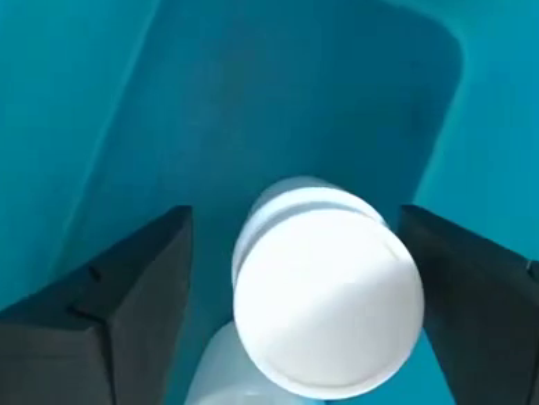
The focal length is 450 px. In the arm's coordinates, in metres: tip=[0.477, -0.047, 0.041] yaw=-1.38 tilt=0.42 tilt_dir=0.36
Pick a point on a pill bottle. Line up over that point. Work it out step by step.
Pill bottle: at (324, 298)
Going straight down, the gripper lands at: (306, 229)
Error right in the image ≈ 0.003 m
Error up in the image ≈ -0.010 m
Image right, in the arm's axes = (cos(yaw), sin(yaw)) = (cos(-1.38), sin(-1.38)) = (0.190, -0.982)
Image up, in the arm's axes = (-sin(yaw), cos(yaw)) = (0.982, 0.190)
Move = error right · image right + error up · image up = 0.003 · (0.190, -0.982) + (-0.010) · (0.982, 0.190) = (-0.009, -0.005) m
Goal = tip + move = (0.477, -0.047) + (-0.009, -0.005) = (0.468, -0.052) m
Length of the move = √((-0.009)² + (-0.005)²) = 0.010 m
Lined up before the move (within 0.02 m)? 0.010 < 0.02, so yes
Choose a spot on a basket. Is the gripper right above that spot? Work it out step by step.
Basket: at (101, 114)
Going straight down, the gripper lands at: (306, 229)
Error right in the image ≈ -0.071 m
Error up in the image ≈ 0.035 m
Image right, in the arm's axes = (cos(yaw), sin(yaw)) = (cos(-1.38), sin(-1.38)) = (0.190, -0.982)
Image up, in the arm's axes = (-sin(yaw), cos(yaw)) = (0.982, 0.190)
Move = error right · image right + error up · image up = -0.071 · (0.190, -0.982) + 0.035 · (0.982, 0.190) = (0.021, 0.076) m
Goal = tip + move = (0.477, -0.047) + (0.021, 0.076) = (0.498, 0.029) m
Length of the move = √(0.021² + 0.076²) = 0.079 m
Lined up (within 0.02 m)? 0.079 ≥ 0.02, so no
